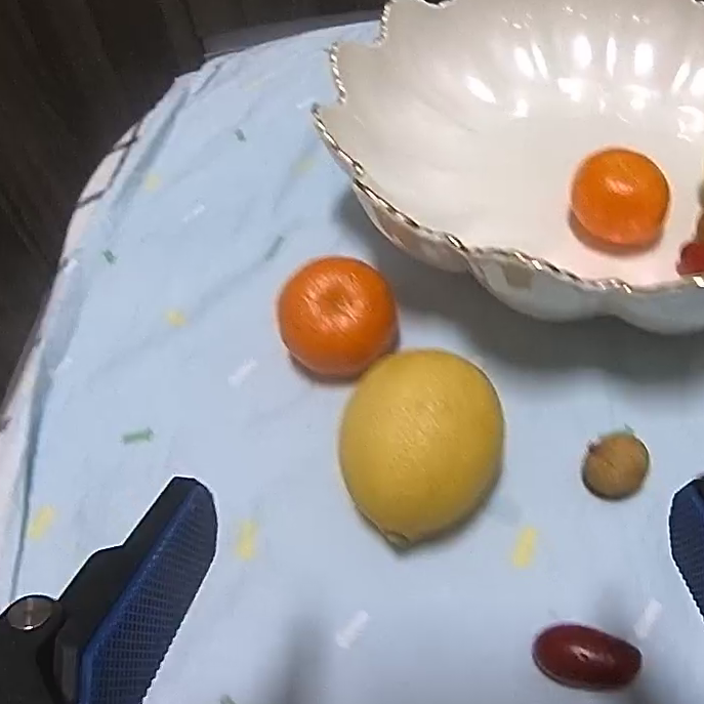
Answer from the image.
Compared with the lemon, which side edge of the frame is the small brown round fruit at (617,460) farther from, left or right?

left

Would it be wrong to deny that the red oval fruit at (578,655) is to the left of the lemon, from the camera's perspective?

no

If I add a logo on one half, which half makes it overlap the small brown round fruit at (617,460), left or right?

right

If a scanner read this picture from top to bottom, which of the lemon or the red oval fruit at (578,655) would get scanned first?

the lemon

